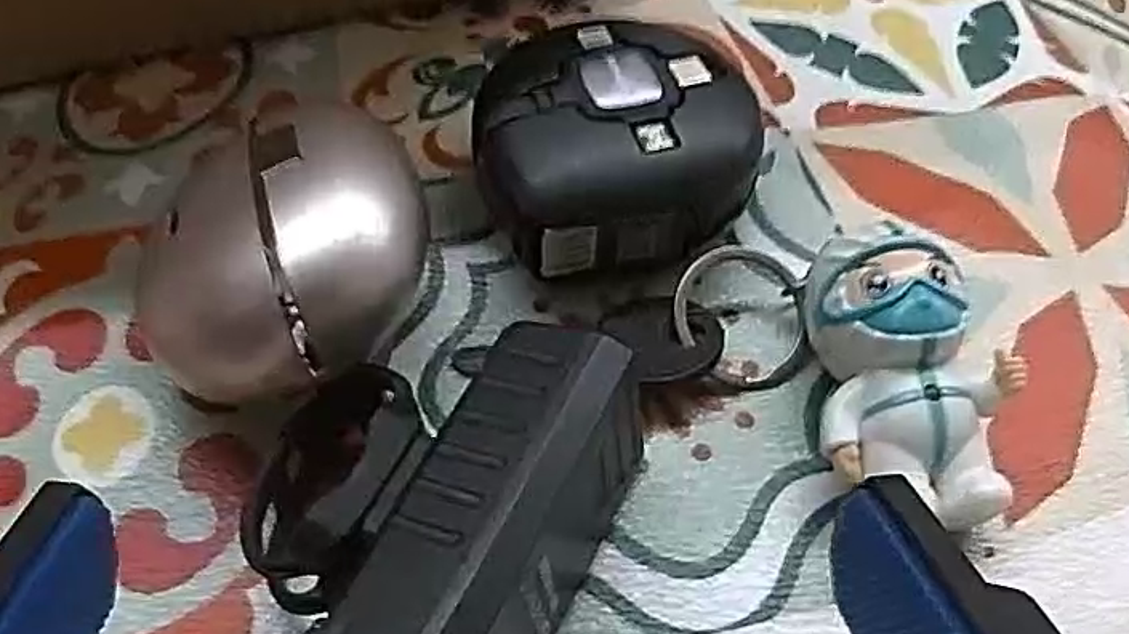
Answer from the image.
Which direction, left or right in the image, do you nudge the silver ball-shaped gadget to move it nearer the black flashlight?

right

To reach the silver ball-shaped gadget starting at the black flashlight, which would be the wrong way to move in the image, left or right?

right

